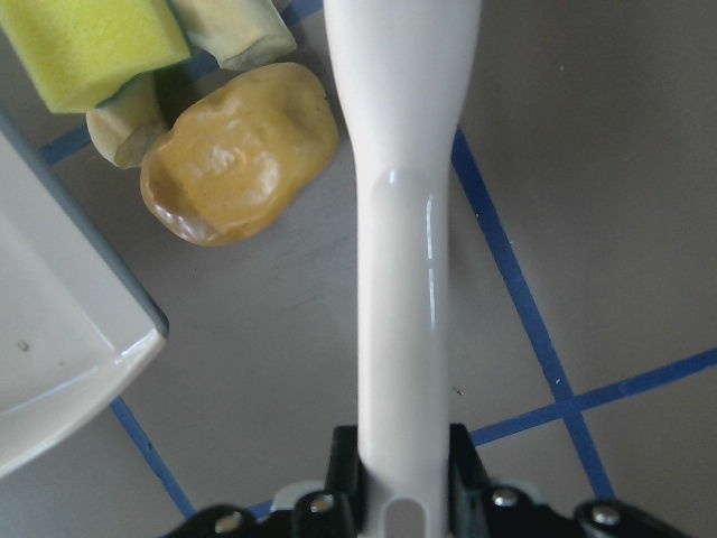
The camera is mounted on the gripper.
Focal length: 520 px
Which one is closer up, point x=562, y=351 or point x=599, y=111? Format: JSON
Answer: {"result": "point x=599, y=111"}
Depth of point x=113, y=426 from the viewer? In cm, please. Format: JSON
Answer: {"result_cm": 32.1}
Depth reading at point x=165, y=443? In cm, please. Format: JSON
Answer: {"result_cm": 32.0}
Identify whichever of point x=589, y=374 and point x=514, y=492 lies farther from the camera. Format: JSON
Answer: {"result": "point x=589, y=374"}
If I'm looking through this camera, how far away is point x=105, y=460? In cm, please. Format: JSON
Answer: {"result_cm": 32.9}
